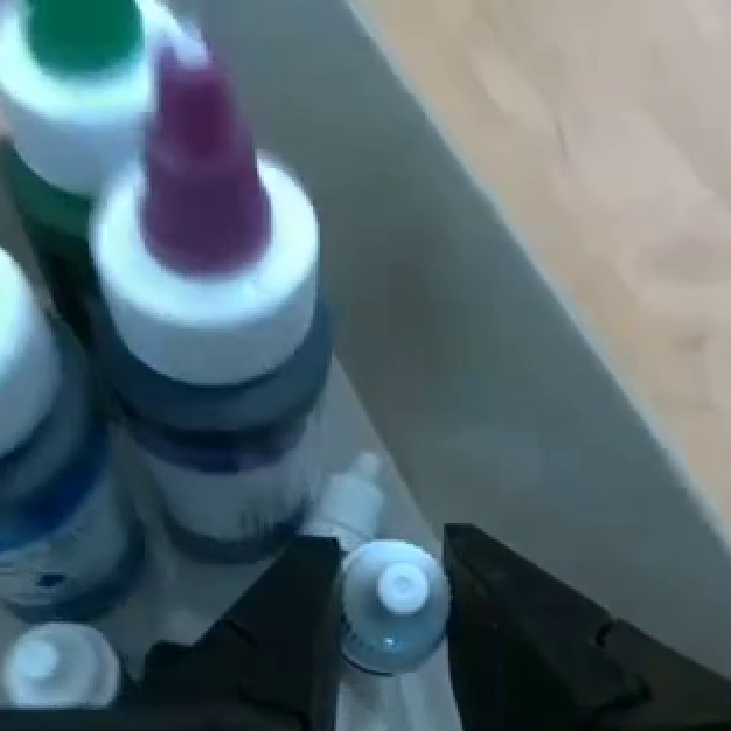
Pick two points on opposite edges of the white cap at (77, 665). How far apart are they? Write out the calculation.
Actual size ≈ 1.8 cm
Endpoints: (5, 665), (120, 665)
Size in pixels = 120 - 5 = 115 px
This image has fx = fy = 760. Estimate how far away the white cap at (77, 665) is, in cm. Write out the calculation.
Distance from the camera = focal length · actual size / size in pixels = 760 · 1.8 / 115 = 11.9 cm
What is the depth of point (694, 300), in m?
0.218
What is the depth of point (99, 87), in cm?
9.7
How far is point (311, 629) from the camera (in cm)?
7.3
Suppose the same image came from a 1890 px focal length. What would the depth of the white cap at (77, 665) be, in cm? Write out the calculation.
Distance from the camera = focal length · actual size / size in pixels = 1890 · 1.8 / 115 = 29.6 cm
